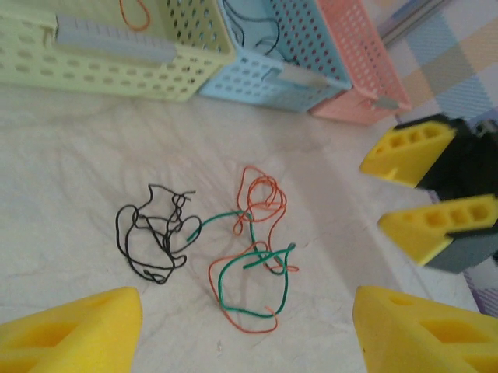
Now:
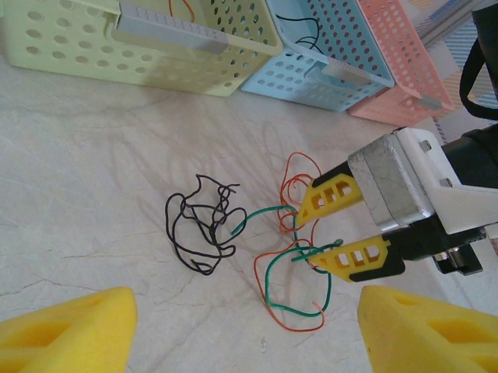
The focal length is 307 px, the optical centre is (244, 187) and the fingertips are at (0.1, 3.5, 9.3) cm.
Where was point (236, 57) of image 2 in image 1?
[188, 65]
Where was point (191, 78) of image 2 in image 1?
[143, 85]
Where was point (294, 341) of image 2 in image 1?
[250, 342]
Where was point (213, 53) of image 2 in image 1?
[163, 61]
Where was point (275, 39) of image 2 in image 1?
[228, 46]
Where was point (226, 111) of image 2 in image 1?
[183, 116]
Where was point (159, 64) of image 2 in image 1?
[107, 72]
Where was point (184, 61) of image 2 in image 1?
[133, 70]
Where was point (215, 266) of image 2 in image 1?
[169, 276]
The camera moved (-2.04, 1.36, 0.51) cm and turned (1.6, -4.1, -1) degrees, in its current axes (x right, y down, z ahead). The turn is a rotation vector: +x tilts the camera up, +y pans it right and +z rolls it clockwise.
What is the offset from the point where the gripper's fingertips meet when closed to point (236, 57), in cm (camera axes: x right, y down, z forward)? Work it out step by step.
In image 1: (188, 65)
Lens distortion: small
With the camera's turn undone = (188, 65) rotated by (-1.6, 4.1, 1) degrees = (213, 75)
Parallax in x = 213 - 236 = -23 px
Pixels from centre = 213 - 244 = -31 px
Depth = (focal length * move right - pixels from centre * move ahead) / parallax = (307 * (-2.04) - (-31) * 0.51) / (-23) = (-626.28 - (-15.81)) / (-23) = -610.47 / (-23) = 26.5 cm
Right of the camera = (x - centre x) * depth / focal length = (236 - 244) * 26.5 / 307 = -0.7 cm
Down from the camera = (y - centre y) * depth / focal length = (57 - 187) * 26.5 / 307 = -11.2 cm
Offset = (right, down, depth) - fingertips = (-0.7, -11.2, 26.5) - (0.1, 3.5, 9.3) = (-0.8, -14.7, 17.2) cm
Between the fingers? no
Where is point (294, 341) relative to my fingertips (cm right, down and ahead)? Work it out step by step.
In image 1: (250, 342)
Lens distortion: small
With the camera's turn undone = (250, 342) rotated by (-1.6, 4.1, 1) degrees = (269, 354)
Parallax in x = 269 - 294 = -25 px
Pixels from centre = 269 - 244 = 25 px
Depth = (focal length * move right - pixels from centre * move ahead) / parallax = (307 * (-2.04) - 25 * 0.51) / (-25) = (-626.28 - 12.75) / (-25) = -639.03 / (-25) = 25.6 cm
Right of the camera ~ 4.2 cm
Down from the camera ~ 13.0 cm
Offset = (right, down, depth) - fingertips = (4.2, 13.0, 25.6) - (0.1, 3.5, 9.3) = (4.1, 9.5, 16.3) cm
Between the fingers? no
